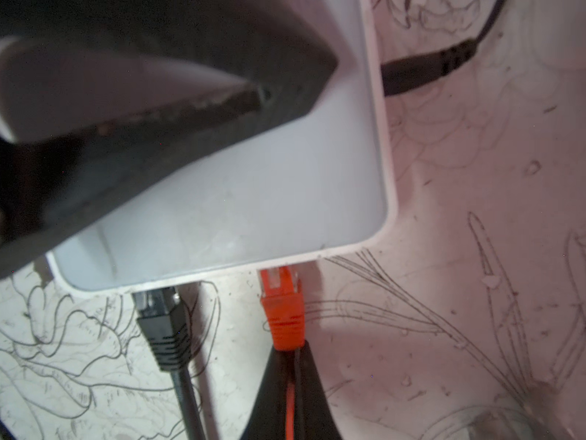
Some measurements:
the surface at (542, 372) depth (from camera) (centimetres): 9
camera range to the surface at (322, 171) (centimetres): 6
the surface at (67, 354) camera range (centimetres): 11
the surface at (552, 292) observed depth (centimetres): 9
